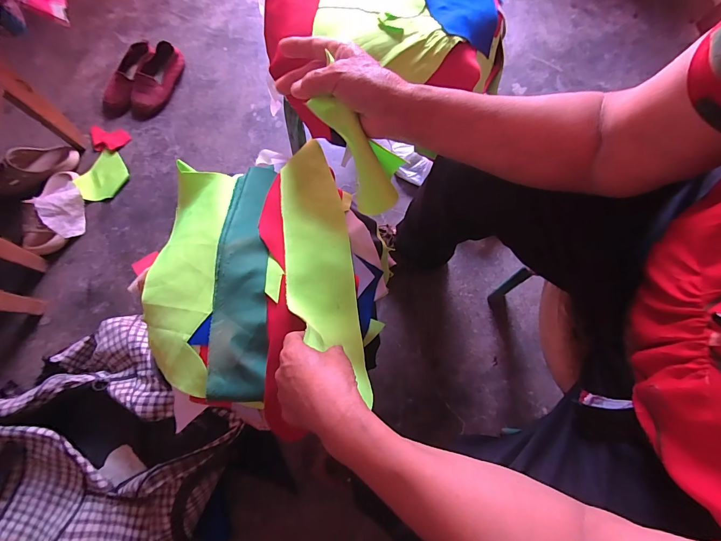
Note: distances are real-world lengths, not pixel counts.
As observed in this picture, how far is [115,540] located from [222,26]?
1.286 metres

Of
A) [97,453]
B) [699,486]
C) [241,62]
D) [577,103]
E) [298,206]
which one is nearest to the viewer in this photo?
[699,486]

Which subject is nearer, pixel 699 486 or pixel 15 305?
pixel 699 486

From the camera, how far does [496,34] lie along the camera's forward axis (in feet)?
1.563

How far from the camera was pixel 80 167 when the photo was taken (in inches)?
35.22

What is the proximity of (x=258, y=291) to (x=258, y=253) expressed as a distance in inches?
2.02

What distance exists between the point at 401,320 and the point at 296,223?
37.7 cm

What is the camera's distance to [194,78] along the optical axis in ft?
3.229

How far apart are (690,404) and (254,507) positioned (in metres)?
0.678

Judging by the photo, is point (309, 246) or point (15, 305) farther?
point (15, 305)

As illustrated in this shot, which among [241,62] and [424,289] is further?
[241,62]

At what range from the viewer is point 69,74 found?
3.404 feet

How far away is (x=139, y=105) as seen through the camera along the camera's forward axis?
92.8 centimetres

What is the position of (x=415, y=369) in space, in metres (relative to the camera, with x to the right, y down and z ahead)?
(0.114, 0.206, 0.723)

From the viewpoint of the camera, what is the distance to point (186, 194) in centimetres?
53.3

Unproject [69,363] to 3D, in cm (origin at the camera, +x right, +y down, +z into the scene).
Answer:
(-57.5, 18.5, 68.8)

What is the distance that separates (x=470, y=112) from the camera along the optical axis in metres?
0.315

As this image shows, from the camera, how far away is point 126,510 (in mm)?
594

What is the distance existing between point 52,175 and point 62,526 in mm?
785

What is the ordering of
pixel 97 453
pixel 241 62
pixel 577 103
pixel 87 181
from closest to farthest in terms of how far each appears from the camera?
1. pixel 577 103
2. pixel 97 453
3. pixel 87 181
4. pixel 241 62

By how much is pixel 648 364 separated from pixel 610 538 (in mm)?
133

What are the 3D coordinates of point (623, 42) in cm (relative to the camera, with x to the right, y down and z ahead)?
(75.0, -64.9, 99.0)

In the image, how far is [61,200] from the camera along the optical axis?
2.652 feet
